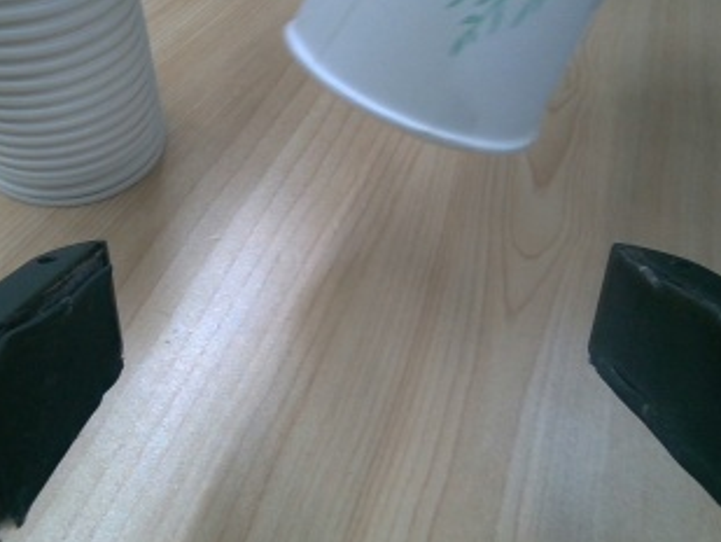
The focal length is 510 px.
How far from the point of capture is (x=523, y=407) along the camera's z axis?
0.563 ft

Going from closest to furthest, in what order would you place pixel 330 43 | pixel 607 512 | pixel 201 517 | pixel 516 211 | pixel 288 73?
pixel 330 43
pixel 201 517
pixel 607 512
pixel 516 211
pixel 288 73

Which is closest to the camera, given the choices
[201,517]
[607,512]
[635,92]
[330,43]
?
[330,43]

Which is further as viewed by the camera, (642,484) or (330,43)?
(642,484)

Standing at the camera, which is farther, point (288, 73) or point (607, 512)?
point (288, 73)

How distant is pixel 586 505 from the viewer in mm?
158

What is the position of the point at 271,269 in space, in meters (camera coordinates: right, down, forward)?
(-0.033, 0.000, 0.184)

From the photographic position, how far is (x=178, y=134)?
213 mm

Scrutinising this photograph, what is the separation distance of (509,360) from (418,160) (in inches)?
3.82

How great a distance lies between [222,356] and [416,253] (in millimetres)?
83

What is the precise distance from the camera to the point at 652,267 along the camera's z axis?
0.073 meters

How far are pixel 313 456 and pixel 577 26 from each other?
131 mm

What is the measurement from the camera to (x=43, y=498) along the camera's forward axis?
13.2 cm

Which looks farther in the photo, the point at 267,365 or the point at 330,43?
the point at 267,365

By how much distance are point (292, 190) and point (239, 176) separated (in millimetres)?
23

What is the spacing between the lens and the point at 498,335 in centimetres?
18.5

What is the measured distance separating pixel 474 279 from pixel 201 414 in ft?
0.362

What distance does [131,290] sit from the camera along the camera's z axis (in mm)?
170

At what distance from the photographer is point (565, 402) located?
0.176m

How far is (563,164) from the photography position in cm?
24.2

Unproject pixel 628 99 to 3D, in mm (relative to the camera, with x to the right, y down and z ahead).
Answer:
(143, -92, 280)

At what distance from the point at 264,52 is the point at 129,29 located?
106 millimetres

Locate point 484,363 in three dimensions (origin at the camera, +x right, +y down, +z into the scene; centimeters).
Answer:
(4.2, 3.2, 17.8)
